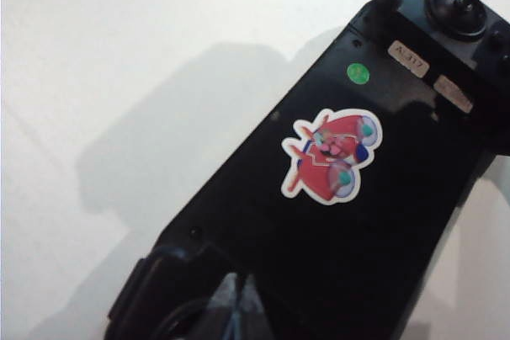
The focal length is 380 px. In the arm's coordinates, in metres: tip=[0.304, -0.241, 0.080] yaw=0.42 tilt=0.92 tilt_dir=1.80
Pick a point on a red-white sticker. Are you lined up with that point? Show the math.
Red-white sticker: pixel (330, 154)
Where the gripper would land if lowered vertically: (215, 294)
Offset right in the image ≈ 0.035 m
Offset up in the image ≈ 0.049 m
Image right, in the arm's axes = (cos(yaw), sin(yaw)) = (cos(0.42), sin(0.42)) = (0.913, 0.408)
Image up, in the arm's axes = (-sin(yaw), cos(yaw)) = (-0.408, 0.913)
Move = offset right * image right + offset up * image up = 0.035 * (0.913, 0.408) + 0.049 * (-0.408, 0.913) = (0.012, 0.059) m
New position = tip + move = (0.304, -0.241) + (0.012, 0.059) = (0.316, -0.182) m
Distance to move = sqrt(0.012^2 + 0.059^2) = 0.060 m
Lined up (within 0.02 m)? 0.060 >= 0.02, so no
